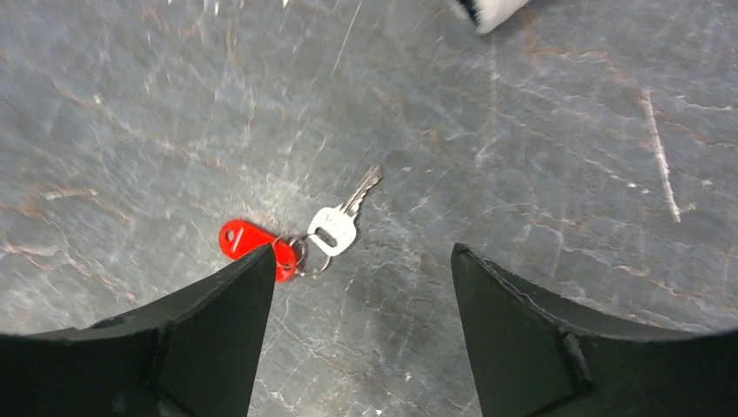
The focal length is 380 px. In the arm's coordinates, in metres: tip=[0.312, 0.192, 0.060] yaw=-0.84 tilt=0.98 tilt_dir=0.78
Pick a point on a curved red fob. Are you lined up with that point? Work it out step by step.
Curved red fob: pixel (244, 236)
Where the gripper would land if lowered vertically: (371, 250)
Error right in the image ~ -0.069 m
Error up in the image ~ 0.007 m
Image right, in the arm's axes = (cos(yaw), sin(yaw)) = (cos(-0.84), sin(-0.84)) = (0.667, -0.745)
Image up, in the arm's axes = (-sin(yaw), cos(yaw)) = (0.745, 0.667)
Move = error right * image right + error up * image up = -0.069 * (0.667, -0.745) + 0.007 * (0.745, 0.667) = (-0.041, 0.056) m
New position = tip + move = (0.312, 0.192) + (-0.041, 0.056) = (0.271, 0.248) m
Length of the move = sqrt((-0.041)**2 + 0.056**2) = 0.069 m
Lined up (within 0.02 m)? 0.069 >= 0.02, so no
